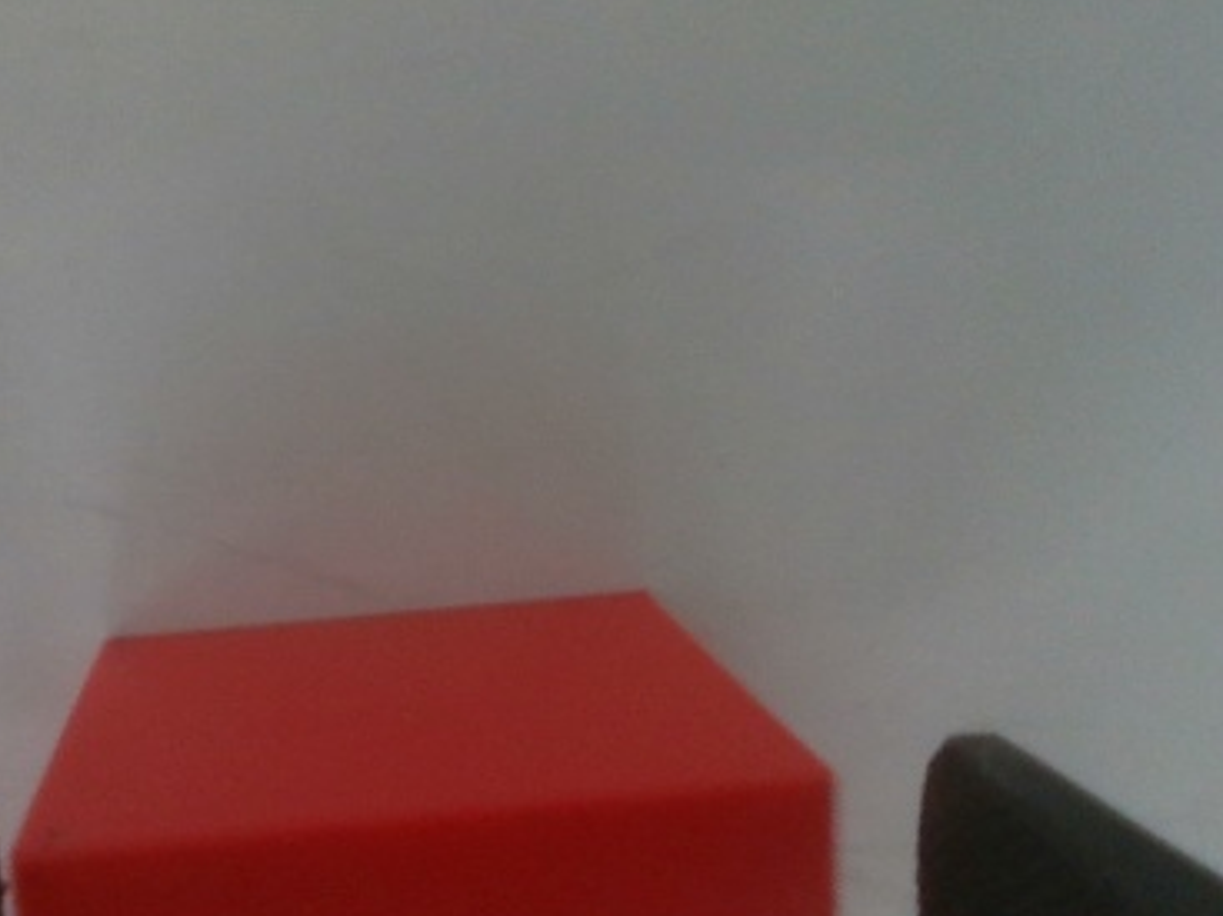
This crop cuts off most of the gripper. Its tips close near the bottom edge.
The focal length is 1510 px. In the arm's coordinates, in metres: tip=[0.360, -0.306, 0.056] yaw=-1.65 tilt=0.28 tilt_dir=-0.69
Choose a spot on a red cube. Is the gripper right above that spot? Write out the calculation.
Red cube: pixel (424, 854)
Spot straight below the gripper: (475, 880)
Error right in the image ~ -0.007 m
Error up in the image ~ 0.010 m
Image right, in the arm's axes = (cos(yaw), sin(yaw)) = (cos(-1.65), sin(-1.65)) = (-0.079, -0.997)
Image up, in the arm's axes = (-sin(yaw), cos(yaw)) = (0.997, -0.079)
Move = error right * image right + error up * image up = -0.007 * (-0.079, -0.997) + 0.010 * (0.997, -0.079) = (0.011, 0.006) m
Goal = tip + move = (0.360, -0.306) + (0.011, 0.006) = (0.371, -0.300) m
Distance to move = sqrt(0.011**2 + 0.006**2) = 0.013 m
Lined up (within 0.02 m)? 0.013 < 0.02, so yes
